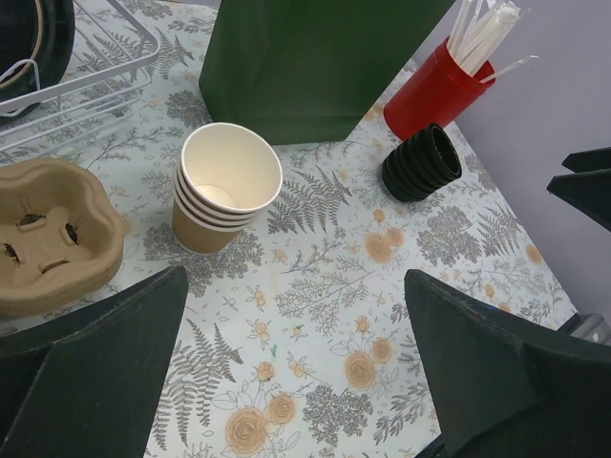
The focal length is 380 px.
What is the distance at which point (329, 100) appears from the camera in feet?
1.58

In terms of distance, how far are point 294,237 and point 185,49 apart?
31.9cm

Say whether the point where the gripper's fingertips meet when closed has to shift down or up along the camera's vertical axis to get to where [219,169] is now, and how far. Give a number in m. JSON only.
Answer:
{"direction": "up", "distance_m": 0.081}

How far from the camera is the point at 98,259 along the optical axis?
28.5 centimetres

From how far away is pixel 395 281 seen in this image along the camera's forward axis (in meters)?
0.51

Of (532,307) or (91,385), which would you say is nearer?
(91,385)

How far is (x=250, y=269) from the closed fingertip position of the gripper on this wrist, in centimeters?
28.3

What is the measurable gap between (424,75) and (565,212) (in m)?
0.38

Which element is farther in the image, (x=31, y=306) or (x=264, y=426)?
(x=264, y=426)

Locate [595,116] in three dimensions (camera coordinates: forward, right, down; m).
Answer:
(0.627, 0.504, -0.196)

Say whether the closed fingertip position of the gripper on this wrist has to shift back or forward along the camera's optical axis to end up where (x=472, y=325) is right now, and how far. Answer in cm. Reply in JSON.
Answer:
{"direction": "back", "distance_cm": 5.7}

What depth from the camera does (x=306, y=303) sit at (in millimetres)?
437

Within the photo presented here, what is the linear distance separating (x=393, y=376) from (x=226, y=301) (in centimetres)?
22.0

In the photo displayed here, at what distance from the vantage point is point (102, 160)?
15.96 inches

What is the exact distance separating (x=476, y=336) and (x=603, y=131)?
2.422 ft

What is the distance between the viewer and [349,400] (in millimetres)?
408

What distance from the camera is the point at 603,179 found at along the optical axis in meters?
0.26

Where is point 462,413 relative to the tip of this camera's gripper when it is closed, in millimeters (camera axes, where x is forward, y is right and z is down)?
(-52, 45, 30)

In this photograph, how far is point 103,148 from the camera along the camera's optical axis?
0.41 metres

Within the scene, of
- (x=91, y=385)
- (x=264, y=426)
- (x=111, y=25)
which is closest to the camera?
(x=91, y=385)

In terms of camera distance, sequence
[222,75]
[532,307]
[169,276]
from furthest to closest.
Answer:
[532,307] → [222,75] → [169,276]

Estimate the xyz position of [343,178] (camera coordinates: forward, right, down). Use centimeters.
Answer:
(55.7, 6.7, -7.9)

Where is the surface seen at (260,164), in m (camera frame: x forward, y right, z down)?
(0.353, -0.036, -0.064)

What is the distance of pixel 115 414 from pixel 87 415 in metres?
0.01

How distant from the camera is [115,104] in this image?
44.5 centimetres

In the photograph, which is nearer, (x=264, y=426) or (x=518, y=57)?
(x=264, y=426)

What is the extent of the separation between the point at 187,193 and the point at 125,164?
16.3 cm
